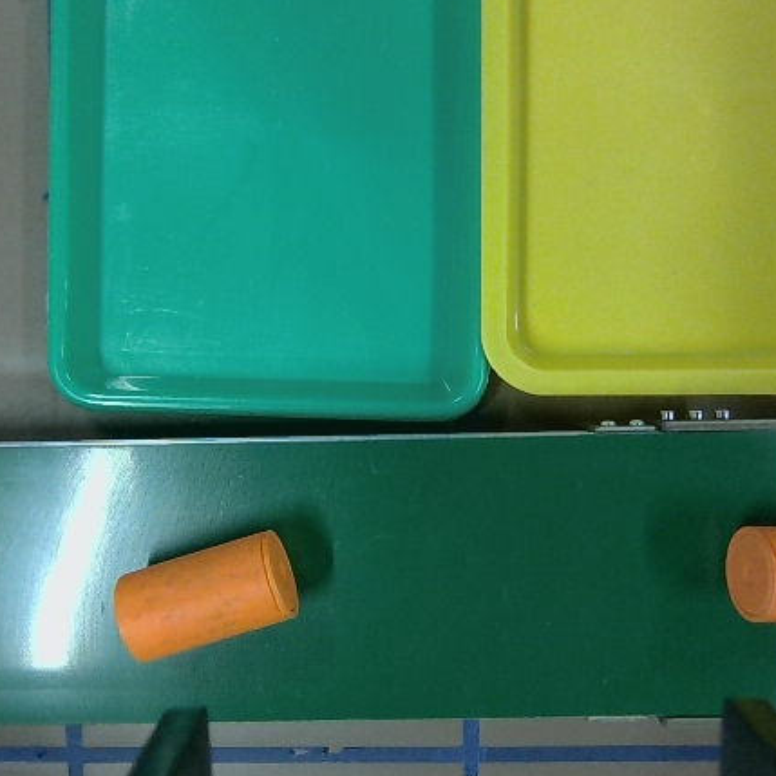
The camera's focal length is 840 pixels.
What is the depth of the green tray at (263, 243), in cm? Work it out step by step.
Actual span ~ 24.7 cm
Opposite edges: (51, 202), (478, 202)
Span in the image = 478 - 51 = 427 px
Depth = focal length * actual span / span in the image = 840 * 24.7 / 427 = 48.6 cm
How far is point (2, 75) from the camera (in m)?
0.501
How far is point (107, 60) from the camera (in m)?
0.494
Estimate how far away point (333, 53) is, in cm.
49.3
